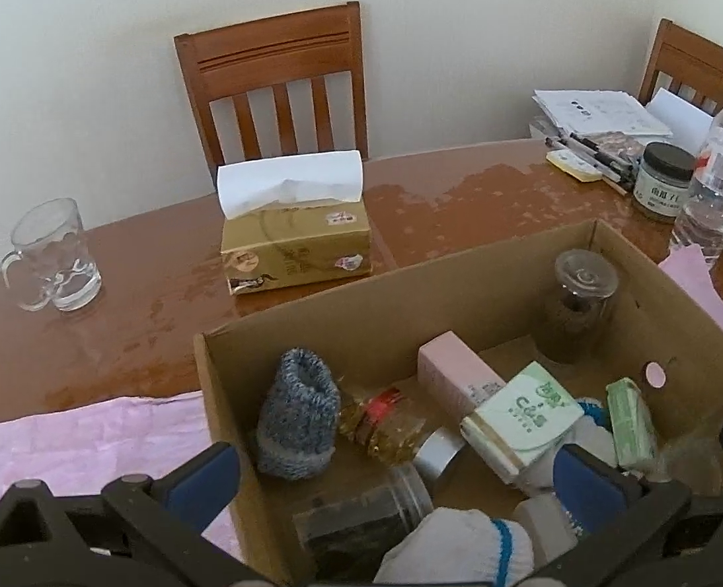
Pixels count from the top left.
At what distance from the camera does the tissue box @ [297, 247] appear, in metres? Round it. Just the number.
0.42
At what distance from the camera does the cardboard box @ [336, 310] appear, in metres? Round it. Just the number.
0.29
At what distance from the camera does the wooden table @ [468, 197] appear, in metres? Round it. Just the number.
0.55
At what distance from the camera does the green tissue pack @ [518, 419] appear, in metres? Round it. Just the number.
0.27
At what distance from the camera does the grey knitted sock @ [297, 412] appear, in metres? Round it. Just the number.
0.27
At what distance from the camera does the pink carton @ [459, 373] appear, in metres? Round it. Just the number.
0.32
